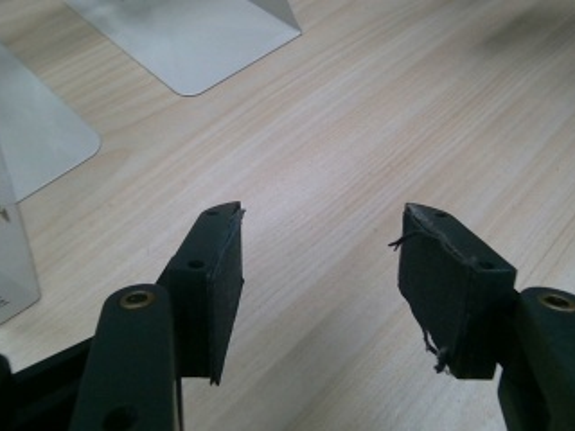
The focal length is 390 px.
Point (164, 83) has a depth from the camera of 20.4 cm.
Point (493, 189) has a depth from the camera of 17.3 cm.
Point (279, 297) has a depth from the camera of 14.4 cm.
